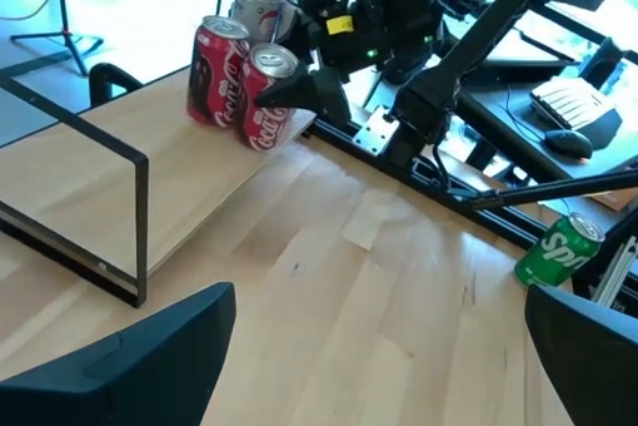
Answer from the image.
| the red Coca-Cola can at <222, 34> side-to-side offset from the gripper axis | left: 14.6 cm |
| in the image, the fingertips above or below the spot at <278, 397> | above |
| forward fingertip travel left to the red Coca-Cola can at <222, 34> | 40.2 cm |
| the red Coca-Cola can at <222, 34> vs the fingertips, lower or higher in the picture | higher |
